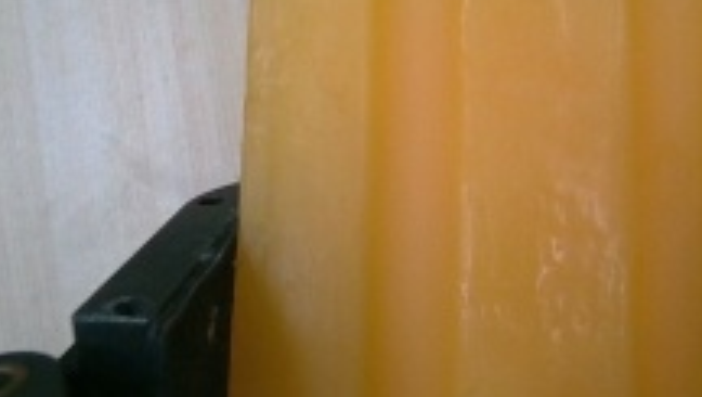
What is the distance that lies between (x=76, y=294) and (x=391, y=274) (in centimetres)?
15.5

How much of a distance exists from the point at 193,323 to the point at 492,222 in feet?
0.104

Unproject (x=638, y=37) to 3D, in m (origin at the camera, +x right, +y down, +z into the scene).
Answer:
(0.032, -0.018, 0.075)

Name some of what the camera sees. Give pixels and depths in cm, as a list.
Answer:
- ribbed orange block [541, 232]: 7.4 cm

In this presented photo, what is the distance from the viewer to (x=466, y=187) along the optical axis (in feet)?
0.245

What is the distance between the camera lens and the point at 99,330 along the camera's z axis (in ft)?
0.221

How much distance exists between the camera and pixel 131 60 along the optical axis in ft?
0.719

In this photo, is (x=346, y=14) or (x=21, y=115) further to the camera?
(x=21, y=115)

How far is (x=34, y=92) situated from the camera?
22.0 cm

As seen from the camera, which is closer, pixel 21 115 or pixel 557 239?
pixel 557 239

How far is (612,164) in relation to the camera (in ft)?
0.241

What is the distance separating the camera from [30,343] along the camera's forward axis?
0.682 feet

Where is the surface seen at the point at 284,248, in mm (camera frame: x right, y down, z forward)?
(-7, 5, 79)

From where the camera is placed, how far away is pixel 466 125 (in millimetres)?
75

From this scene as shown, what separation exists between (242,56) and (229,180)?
38mm

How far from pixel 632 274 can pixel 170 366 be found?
4.7 cm

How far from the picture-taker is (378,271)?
7.8 centimetres
